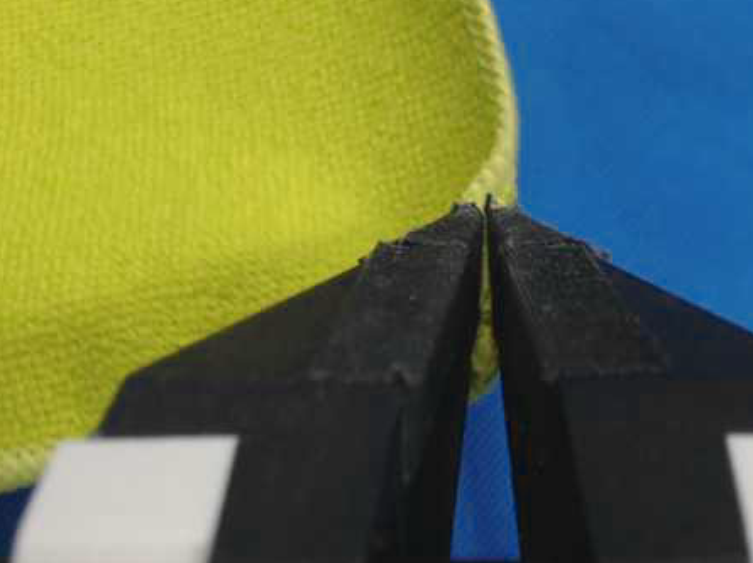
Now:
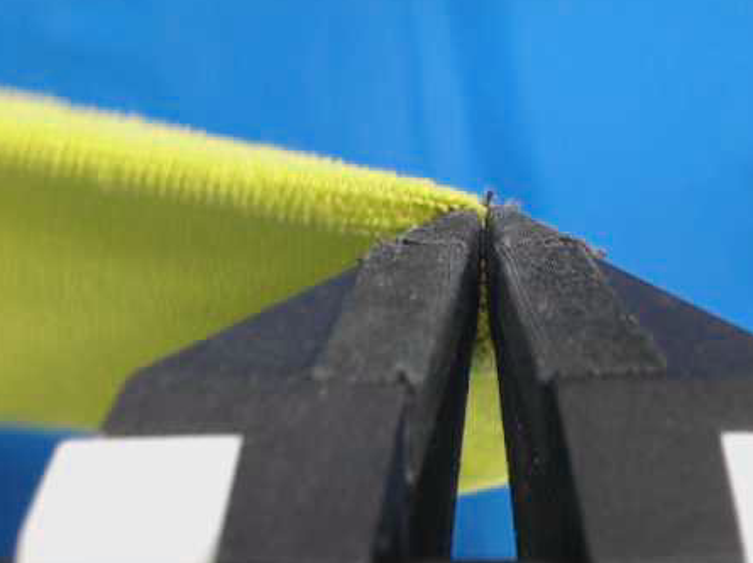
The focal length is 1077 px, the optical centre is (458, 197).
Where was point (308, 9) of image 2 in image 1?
out of view
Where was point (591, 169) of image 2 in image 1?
out of view
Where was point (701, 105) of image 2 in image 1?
out of view
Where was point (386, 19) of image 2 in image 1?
out of view
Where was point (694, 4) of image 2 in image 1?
out of view
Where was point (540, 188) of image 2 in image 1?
out of view
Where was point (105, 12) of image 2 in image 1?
out of view
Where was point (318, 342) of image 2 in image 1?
on the gripper
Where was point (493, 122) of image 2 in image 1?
out of view
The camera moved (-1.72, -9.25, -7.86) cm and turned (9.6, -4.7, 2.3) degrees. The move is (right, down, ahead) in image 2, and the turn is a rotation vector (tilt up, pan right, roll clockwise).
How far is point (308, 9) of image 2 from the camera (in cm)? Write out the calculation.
Same point in image 1: out of view, so can't triangulate
Estimated depth ≈ 39.1 cm
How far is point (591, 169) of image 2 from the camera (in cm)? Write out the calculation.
Same point in image 1: out of view, so can't triangulate
Estimated depth ≈ 36.5 cm
